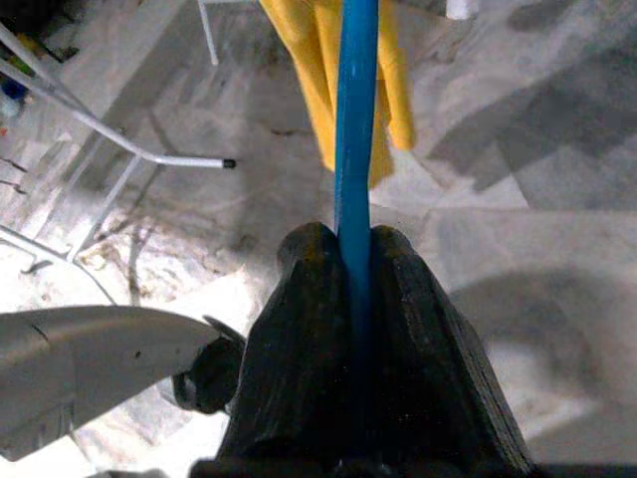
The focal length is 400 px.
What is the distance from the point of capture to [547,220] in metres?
0.691

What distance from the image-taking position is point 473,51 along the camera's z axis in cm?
89.6

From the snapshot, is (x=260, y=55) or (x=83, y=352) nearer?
(x=83, y=352)

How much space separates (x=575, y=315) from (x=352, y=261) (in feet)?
2.224

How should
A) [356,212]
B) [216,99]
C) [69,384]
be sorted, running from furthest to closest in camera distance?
[216,99] > [69,384] > [356,212]

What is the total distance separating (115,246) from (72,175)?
0.427 meters

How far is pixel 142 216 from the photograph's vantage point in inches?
43.61

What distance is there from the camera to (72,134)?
4.781 feet

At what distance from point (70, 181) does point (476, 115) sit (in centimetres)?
125.9

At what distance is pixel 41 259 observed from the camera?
3.995ft

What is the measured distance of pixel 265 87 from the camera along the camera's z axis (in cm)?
112.7

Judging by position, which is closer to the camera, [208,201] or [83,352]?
[83,352]

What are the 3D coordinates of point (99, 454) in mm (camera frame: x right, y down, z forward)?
(-473, 470, 870)

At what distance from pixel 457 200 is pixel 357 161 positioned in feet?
2.423

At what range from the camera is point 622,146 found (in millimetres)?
693

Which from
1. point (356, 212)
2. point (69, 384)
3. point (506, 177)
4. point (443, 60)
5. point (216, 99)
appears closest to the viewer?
point (356, 212)

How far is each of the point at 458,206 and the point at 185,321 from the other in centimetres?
55.6

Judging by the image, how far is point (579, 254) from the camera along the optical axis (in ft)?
2.134

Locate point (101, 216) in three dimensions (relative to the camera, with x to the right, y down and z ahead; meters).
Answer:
(-0.629, -0.058, 1.166)

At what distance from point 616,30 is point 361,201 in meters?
1.000

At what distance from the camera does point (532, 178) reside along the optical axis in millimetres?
731

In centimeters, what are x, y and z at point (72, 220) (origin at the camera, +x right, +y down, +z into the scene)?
(-75.9, -4.9, 124.1)

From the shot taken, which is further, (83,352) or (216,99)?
(216,99)
